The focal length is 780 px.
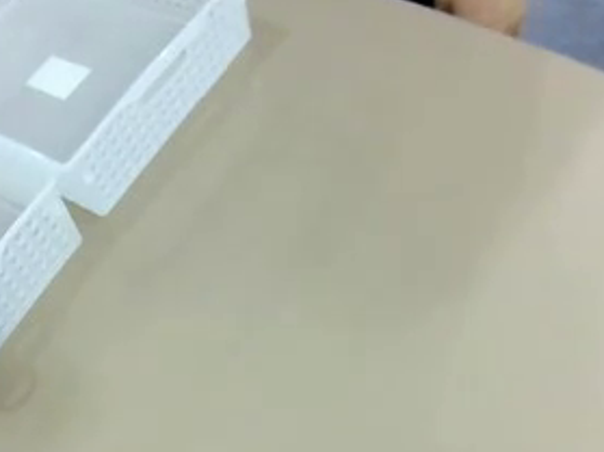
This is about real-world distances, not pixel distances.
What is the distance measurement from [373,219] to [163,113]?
0.167m

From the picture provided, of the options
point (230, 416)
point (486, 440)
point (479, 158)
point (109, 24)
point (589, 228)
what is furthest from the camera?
point (109, 24)

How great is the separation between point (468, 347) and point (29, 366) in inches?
11.05

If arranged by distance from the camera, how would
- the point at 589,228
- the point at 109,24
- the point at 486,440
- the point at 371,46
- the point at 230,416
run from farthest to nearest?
the point at 109,24 → the point at 371,46 → the point at 589,228 → the point at 230,416 → the point at 486,440

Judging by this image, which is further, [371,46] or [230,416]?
[371,46]

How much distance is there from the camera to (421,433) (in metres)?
0.430

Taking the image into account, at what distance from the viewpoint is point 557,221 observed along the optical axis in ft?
1.604

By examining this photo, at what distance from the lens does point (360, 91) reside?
1.872 feet

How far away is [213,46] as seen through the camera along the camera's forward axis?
56.9cm

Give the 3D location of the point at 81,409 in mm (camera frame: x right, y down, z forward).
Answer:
(-137, 114, 468)

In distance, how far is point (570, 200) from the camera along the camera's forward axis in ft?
1.626

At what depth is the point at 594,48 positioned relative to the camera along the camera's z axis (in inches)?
69.82

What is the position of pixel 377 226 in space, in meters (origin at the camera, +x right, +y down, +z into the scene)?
(0.049, -0.001, 0.508)

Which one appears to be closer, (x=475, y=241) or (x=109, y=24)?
(x=475, y=241)

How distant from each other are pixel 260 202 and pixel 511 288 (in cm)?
17.6

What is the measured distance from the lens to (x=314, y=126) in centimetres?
56.1

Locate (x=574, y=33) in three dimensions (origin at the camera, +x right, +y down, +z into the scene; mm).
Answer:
(666, -474, 1808)

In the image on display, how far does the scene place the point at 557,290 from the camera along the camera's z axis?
18.27 inches

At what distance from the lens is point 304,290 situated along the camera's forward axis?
19.31 inches

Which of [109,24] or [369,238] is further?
[109,24]

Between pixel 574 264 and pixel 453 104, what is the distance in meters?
0.148

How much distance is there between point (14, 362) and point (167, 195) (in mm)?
157

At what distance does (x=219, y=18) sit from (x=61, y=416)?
0.981 ft
